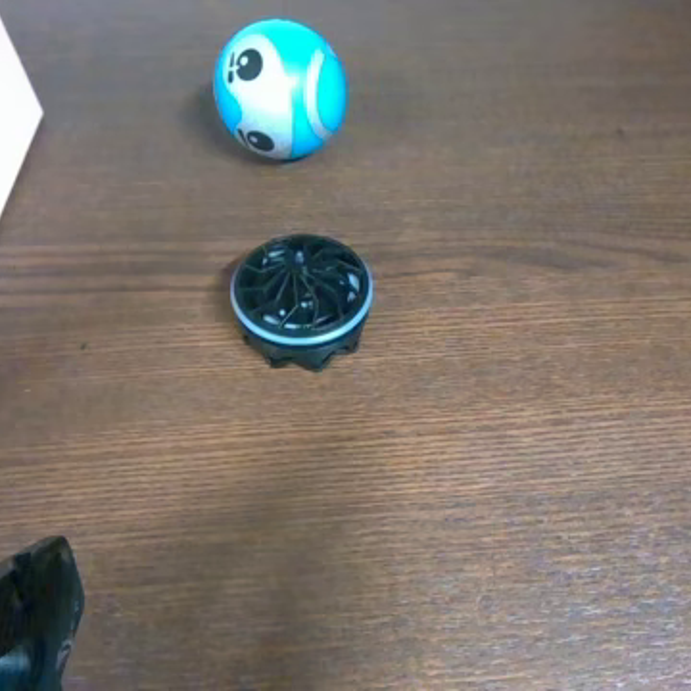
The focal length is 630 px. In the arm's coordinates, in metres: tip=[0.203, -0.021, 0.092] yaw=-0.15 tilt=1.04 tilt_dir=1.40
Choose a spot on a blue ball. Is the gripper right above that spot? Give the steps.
Blue ball: at (279, 75)
Spot straight below the gripper: (363, 672)
Offset right in the image ≈ -0.043 m
Offset up in the image ≈ 0.217 m
Image right, in the arm's axes = (cos(yaw), sin(yaw)) = (cos(-0.15), sin(-0.15)) = (0.989, -0.149)
Image up, in the arm's axes = (-sin(yaw), cos(yaw)) = (0.149, 0.989)
Move = offset right * image right + offset up * image up = -0.043 * (0.989, -0.149) + 0.217 * (0.149, 0.989) = (-0.010, 0.221) m
Goal = tip + move = (0.203, -0.021) + (-0.010, 0.221) = (0.193, 0.200) m
Distance to move = sqrt((-0.010)^2 + 0.221^2) = 0.221 m
Lined up (within 0.02 m)? 0.221 >= 0.02, so no
